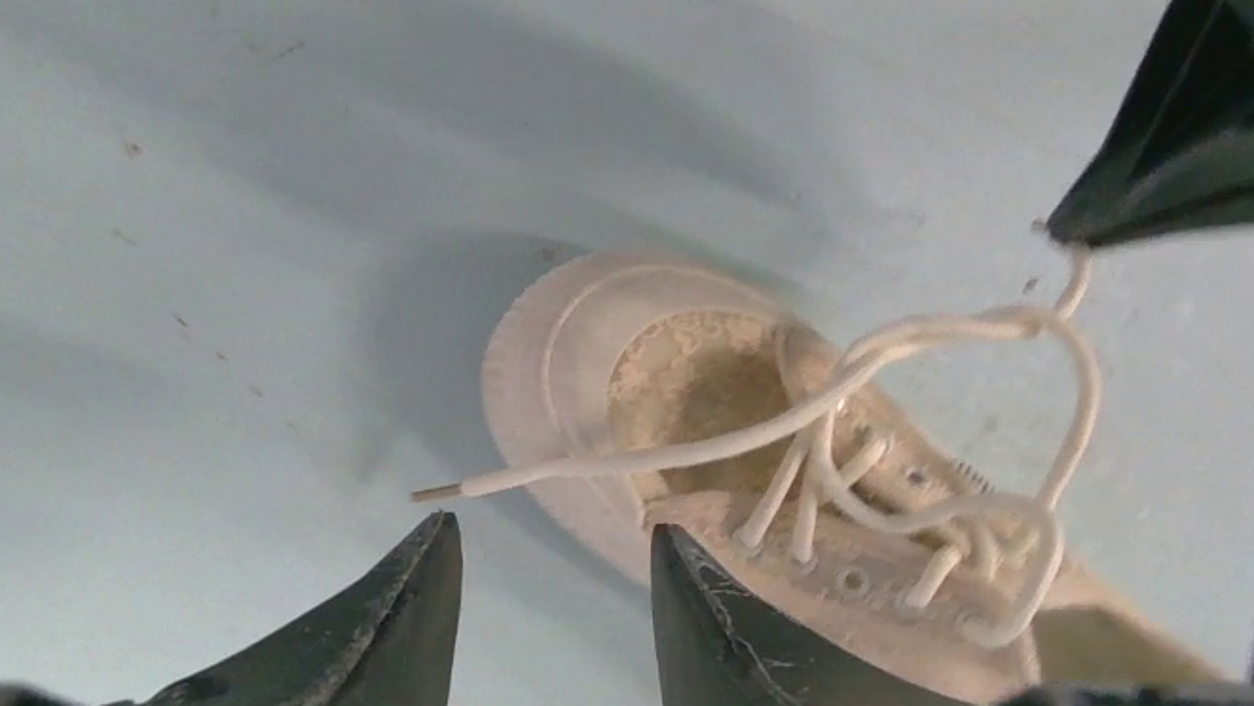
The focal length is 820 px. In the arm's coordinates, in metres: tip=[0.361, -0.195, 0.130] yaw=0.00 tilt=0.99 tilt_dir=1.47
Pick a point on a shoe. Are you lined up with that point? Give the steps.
Shoe: at (683, 412)
Where the gripper would land, going straight down: (499, 531)
Error right in the image ≈ 0.052 m
Error up in the image ≈ 0.036 m
Image right, in the arm's axes = (cos(yaw), sin(yaw)) = (cos(0.00), sin(0.00)) = (1.000, 0.000)
Image up, in the arm's axes = (-sin(yaw), cos(yaw)) = (0.000, 1.000)
Move = error right × image right + error up × image up = 0.052 × (1.000, 0.000) + 0.036 × (0.000, 1.000) = (0.052, 0.036) m
Target = tip + move = (0.361, -0.195) + (0.052, 0.036) = (0.413, -0.159) m
Length of the move = √(0.052² + 0.036²) = 0.063 m
Lined up (within 0.02 m)? 0.063 ≥ 0.02, so no
